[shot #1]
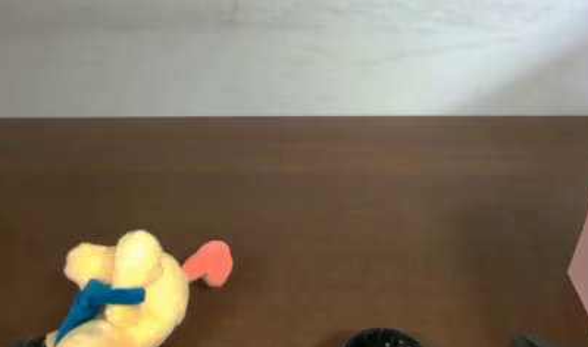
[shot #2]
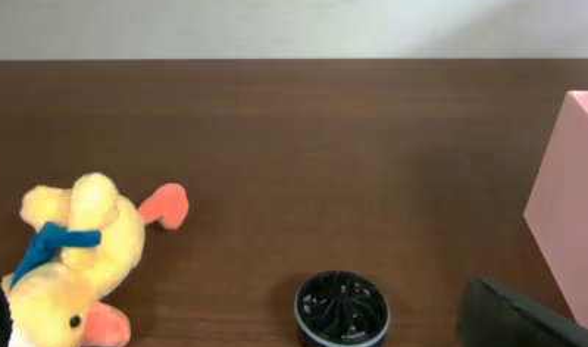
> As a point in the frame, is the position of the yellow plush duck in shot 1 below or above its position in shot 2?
below
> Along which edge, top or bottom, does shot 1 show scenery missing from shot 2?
top
